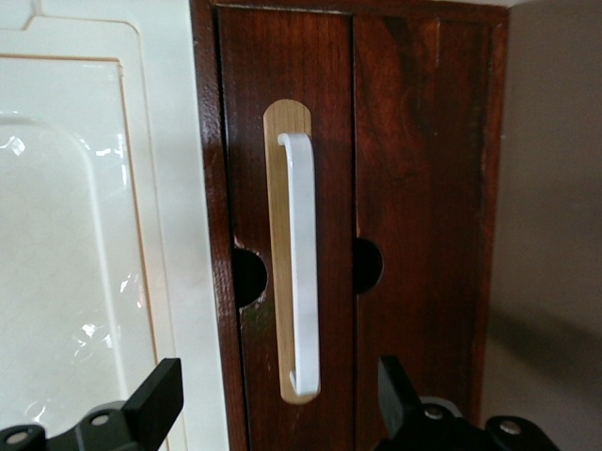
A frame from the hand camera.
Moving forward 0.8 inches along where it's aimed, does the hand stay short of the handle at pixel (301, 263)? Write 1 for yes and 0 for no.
1
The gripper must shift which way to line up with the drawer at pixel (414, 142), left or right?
Right.
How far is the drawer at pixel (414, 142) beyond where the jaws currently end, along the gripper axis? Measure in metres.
Around 0.094 metres.
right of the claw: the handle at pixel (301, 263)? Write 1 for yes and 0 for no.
1
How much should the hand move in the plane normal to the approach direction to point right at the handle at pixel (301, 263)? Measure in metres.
Right: 0.011 metres / up: 0.026 metres.
